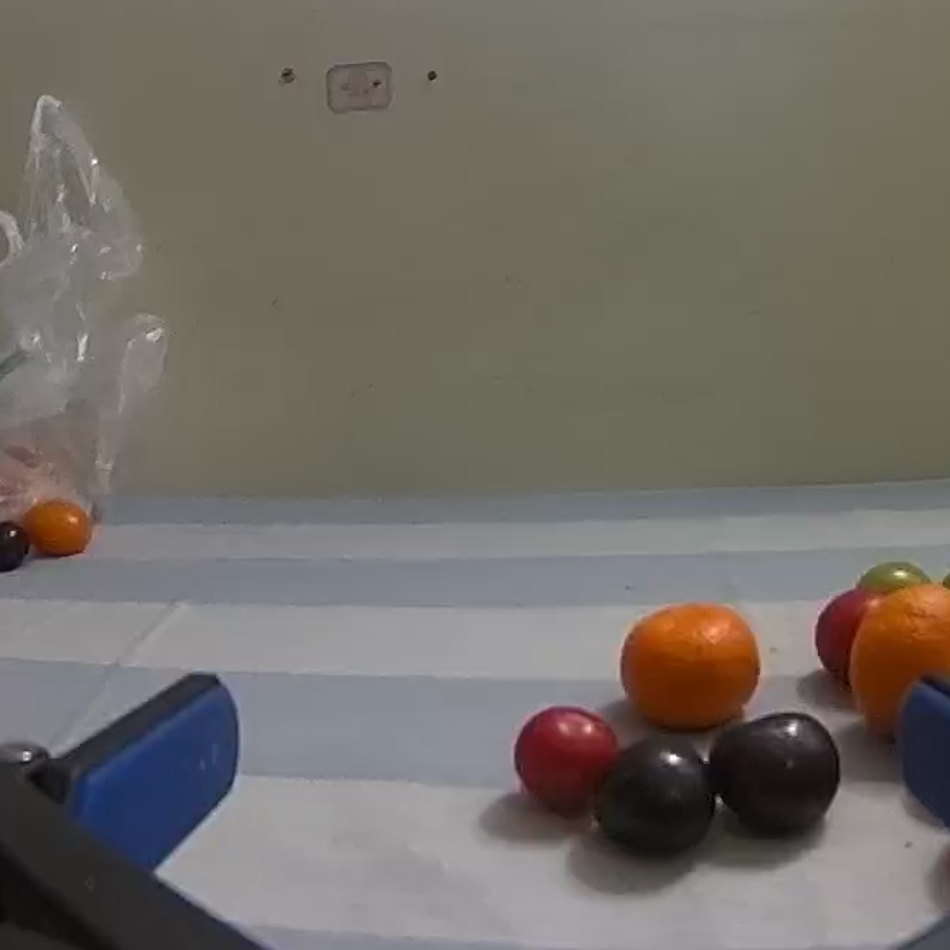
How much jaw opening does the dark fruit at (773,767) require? About 0.030 metres.
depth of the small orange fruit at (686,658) About 0.282 metres.
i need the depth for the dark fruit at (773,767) About 0.234 metres.
